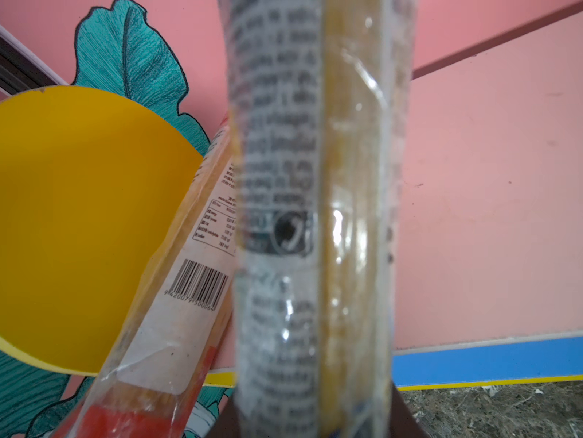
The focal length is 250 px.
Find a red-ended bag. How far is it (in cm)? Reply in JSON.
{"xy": [168, 322], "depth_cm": 12.9}
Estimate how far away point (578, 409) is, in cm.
35.1
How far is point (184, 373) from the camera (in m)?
0.125
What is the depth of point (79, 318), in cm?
14.4
